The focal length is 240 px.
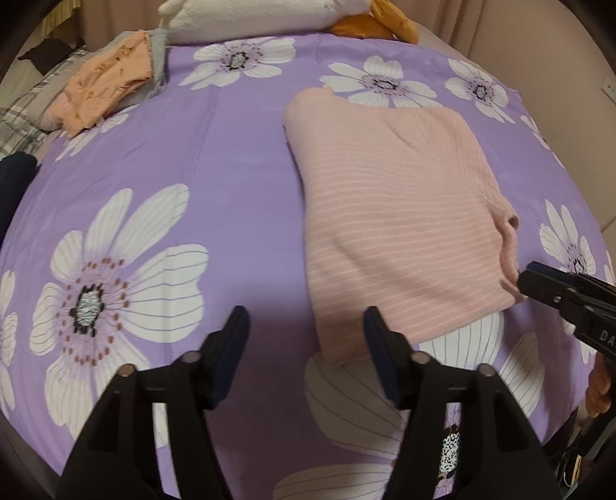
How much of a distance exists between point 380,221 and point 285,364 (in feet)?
0.348

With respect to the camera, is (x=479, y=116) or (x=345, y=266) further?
(x=479, y=116)

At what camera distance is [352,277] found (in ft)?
0.465

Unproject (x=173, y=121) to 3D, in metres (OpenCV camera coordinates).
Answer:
(-0.196, -0.189, 0.262)

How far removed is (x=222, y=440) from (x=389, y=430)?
10.2 centimetres

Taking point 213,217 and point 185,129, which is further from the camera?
point 185,129

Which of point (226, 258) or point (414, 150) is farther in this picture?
point (414, 150)

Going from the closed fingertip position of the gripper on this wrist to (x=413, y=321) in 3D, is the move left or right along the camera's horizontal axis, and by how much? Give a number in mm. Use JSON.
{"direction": "right", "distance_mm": 64}

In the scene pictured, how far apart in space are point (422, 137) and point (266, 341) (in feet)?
0.757

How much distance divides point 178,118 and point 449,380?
393 mm

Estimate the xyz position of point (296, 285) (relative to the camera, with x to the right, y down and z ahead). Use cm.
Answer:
(-0.8, 2.2, 15.6)

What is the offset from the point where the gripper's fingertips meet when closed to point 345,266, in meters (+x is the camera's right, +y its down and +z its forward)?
(0.022, -0.026, 0.012)

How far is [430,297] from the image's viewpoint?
0.132 meters

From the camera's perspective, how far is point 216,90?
0.304m

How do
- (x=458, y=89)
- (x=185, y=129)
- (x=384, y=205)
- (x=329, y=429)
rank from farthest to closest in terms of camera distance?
(x=458, y=89)
(x=185, y=129)
(x=384, y=205)
(x=329, y=429)

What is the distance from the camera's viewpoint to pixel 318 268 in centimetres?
14.8

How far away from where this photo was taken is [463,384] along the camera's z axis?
0.061 metres

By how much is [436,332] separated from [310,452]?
10.7 centimetres

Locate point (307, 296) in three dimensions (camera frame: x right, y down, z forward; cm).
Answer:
(-0.1, 2.9, 15.2)

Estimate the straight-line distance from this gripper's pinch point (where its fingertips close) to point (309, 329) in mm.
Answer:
18

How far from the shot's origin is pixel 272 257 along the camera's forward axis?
0.166 m

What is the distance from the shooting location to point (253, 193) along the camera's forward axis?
19.5 cm

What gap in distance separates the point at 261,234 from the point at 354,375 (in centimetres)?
11.8

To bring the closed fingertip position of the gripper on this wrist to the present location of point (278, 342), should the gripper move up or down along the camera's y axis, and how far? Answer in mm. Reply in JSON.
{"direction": "down", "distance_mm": 21}

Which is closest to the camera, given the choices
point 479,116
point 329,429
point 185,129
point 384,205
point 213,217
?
point 329,429

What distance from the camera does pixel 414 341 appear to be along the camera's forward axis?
0.126 metres

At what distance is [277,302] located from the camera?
0.150 metres
